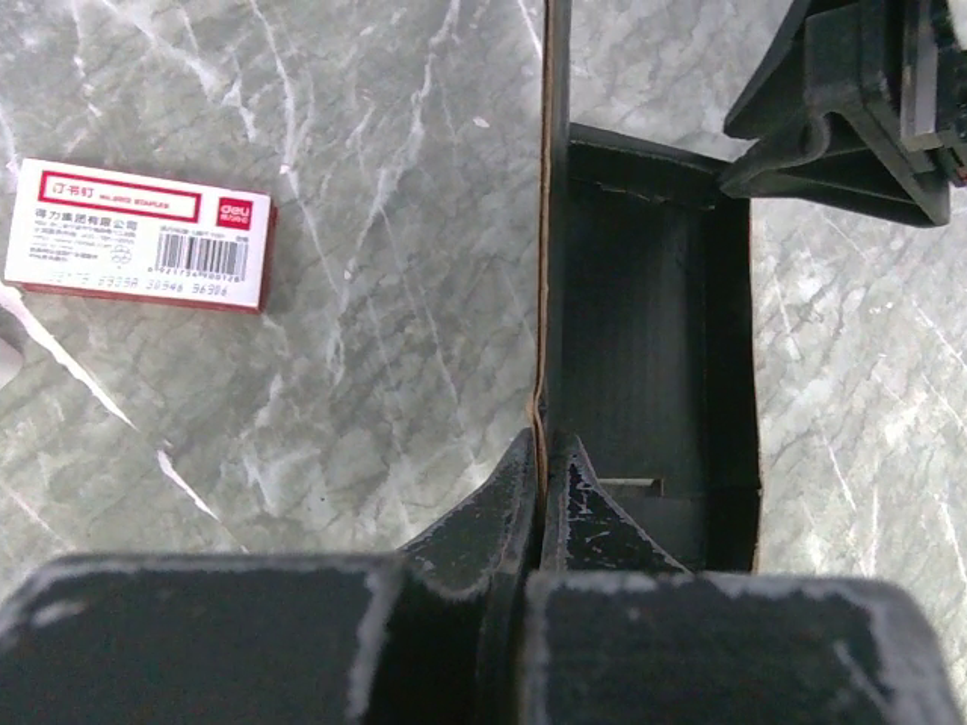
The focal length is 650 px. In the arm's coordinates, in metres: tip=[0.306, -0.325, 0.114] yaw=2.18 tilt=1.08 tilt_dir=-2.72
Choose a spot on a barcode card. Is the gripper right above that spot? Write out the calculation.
Barcode card: pixel (121, 234)
Going straight down, the gripper lands at: (478, 454)
Offset right in the image: about -0.116 m
Offset up in the image: about 0.065 m
Image right, in the arm's axes = (cos(yaw), sin(yaw)) = (cos(2.18), sin(2.18)) = (-0.572, 0.820)
Image up, in the arm's axes = (-sin(yaw), cos(yaw)) = (-0.820, -0.572)
Move = offset right * image right + offset up * image up = -0.116 * (-0.572, 0.820) + 0.065 * (-0.820, -0.572) = (0.013, -0.132) m
Target = tip + move = (0.306, -0.325) + (0.013, -0.132) = (0.319, -0.457) m
Distance to move = sqrt(0.013^2 + (-0.132)^2) = 0.133 m
Lined up (within 0.02 m)? 0.133 >= 0.02, so no
